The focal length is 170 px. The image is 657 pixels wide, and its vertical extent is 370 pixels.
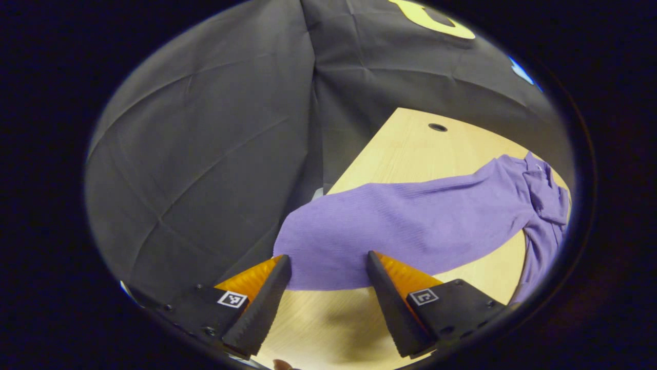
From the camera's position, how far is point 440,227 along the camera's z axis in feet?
0.49

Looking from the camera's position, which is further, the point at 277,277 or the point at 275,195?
the point at 275,195

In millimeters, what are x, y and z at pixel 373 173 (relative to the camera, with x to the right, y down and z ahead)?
(69, -25, 242)

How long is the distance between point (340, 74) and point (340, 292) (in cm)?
86.2

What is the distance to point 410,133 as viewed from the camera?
13.18 inches

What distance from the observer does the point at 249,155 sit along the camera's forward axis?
55.3 cm

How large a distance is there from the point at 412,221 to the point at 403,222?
1.1cm

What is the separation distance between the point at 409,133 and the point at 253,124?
52.4 centimetres

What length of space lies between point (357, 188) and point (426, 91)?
562 mm

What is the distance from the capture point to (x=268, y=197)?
689mm

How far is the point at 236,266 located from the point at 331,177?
2.730 ft

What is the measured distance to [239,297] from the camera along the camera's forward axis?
0.06 metres

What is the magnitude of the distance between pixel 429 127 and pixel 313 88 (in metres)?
0.67

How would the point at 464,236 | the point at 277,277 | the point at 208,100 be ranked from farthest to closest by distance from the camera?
the point at 208,100
the point at 464,236
the point at 277,277

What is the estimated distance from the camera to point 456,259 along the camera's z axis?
11.5 centimetres

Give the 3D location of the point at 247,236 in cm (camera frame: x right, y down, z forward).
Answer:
(-35.0, 23.6, 62.3)

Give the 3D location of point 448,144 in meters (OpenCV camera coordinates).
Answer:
(0.273, -0.114, 0.288)

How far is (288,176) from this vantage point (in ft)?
2.52

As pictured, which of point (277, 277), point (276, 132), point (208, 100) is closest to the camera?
point (277, 277)

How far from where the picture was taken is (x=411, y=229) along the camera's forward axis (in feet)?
0.50

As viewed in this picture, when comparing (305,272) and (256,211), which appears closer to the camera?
(305,272)

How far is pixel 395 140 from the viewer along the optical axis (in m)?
0.31

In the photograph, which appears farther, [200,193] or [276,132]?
[276,132]
